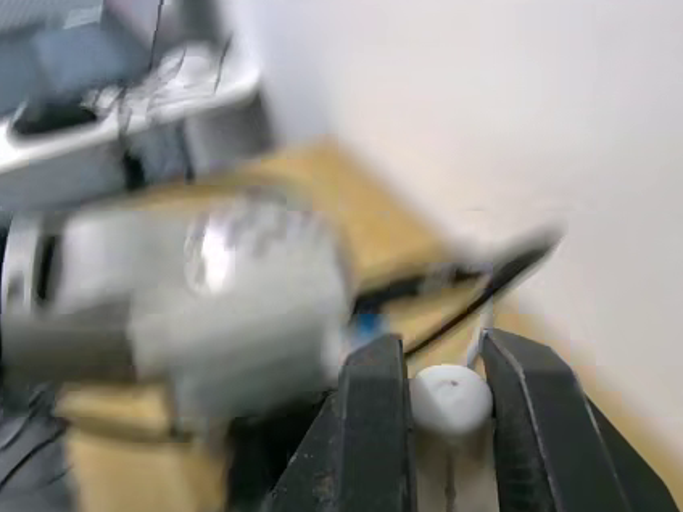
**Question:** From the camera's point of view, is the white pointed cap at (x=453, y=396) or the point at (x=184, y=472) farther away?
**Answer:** the point at (x=184, y=472)

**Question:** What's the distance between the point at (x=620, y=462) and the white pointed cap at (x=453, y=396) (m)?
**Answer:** 0.027m

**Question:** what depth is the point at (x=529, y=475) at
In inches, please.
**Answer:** 2.7in

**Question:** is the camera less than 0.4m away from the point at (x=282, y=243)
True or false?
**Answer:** true

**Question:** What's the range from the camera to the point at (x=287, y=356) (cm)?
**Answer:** 18.0cm

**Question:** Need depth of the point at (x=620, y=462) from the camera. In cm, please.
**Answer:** 6.6cm

